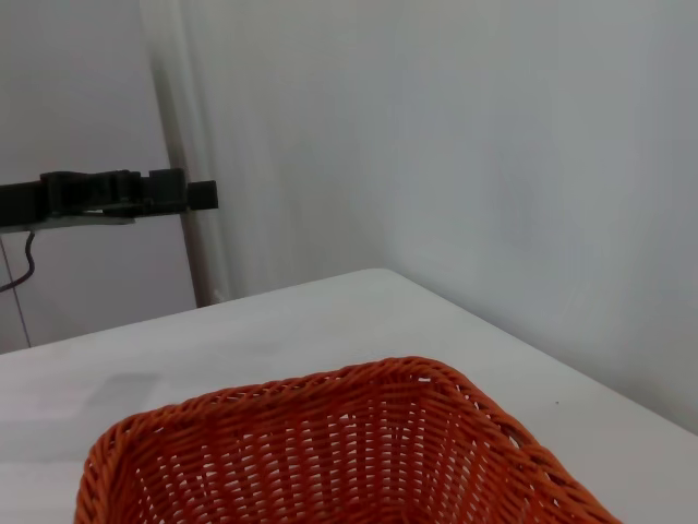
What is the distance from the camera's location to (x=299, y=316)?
704 millimetres

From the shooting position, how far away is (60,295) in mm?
1283

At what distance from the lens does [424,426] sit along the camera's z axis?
36.3 cm

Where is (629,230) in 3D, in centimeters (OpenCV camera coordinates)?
(19.3, -2.3, 47.0)

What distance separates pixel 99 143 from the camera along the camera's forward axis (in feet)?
4.075

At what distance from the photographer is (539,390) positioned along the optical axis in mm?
517

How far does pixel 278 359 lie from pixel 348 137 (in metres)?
0.328

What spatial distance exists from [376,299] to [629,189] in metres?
0.324

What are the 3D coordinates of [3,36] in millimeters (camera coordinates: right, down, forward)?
(-598, -385, 1129)

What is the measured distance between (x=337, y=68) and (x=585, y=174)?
0.399 meters

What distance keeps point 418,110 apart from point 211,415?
0.425 metres

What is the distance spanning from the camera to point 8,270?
4.091 feet

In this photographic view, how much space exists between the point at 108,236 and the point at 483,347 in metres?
0.930

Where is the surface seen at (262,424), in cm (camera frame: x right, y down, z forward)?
(-5.0, 8.5, 34.9)

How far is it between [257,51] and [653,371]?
0.746m

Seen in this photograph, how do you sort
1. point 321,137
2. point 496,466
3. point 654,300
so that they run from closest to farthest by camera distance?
point 496,466
point 654,300
point 321,137

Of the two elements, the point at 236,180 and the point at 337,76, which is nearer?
the point at 337,76

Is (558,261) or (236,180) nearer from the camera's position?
(558,261)

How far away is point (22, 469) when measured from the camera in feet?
1.635

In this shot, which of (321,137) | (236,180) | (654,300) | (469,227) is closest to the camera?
(654,300)

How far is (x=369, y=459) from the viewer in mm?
372

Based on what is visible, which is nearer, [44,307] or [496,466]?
[496,466]

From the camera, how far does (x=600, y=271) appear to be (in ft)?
1.660
